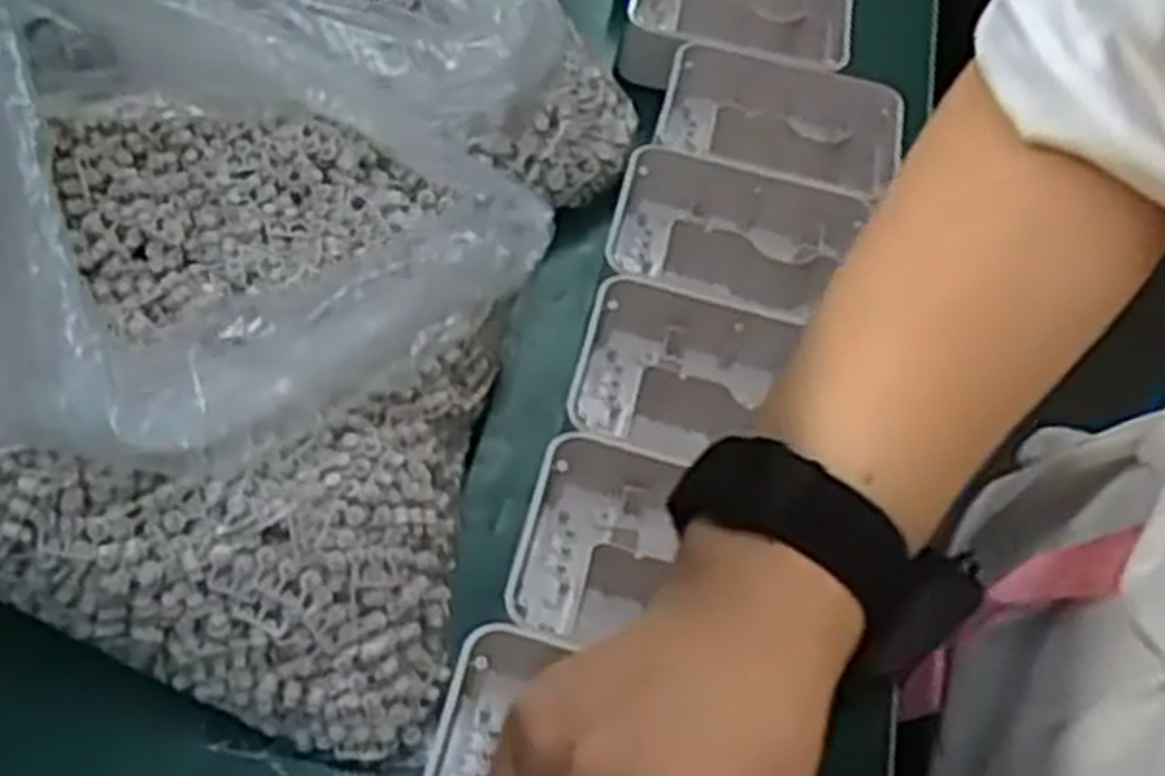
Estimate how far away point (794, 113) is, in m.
0.641
